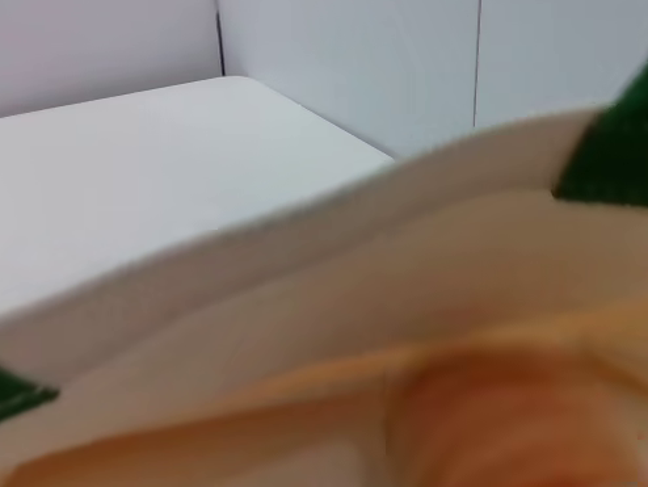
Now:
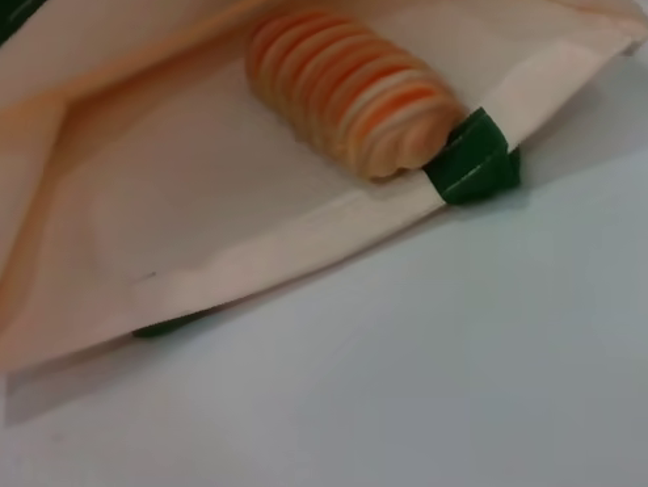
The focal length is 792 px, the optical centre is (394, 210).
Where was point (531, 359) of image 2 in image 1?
out of view
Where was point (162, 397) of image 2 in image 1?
out of view
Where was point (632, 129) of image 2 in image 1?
out of view
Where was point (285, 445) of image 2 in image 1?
out of view
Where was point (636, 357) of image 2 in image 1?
out of view
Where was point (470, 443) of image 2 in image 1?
out of view
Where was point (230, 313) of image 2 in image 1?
out of view
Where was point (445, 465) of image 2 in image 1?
out of view
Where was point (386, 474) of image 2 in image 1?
out of view
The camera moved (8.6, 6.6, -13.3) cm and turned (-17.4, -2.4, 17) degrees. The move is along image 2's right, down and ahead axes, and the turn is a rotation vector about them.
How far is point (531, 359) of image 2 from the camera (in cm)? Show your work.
Same point in image 1: out of view, so can't triangulate
Depth by eye ≈ 27.7 cm
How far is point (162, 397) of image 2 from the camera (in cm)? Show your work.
Same point in image 1: out of view, so can't triangulate
Depth by eye ≈ 30.9 cm
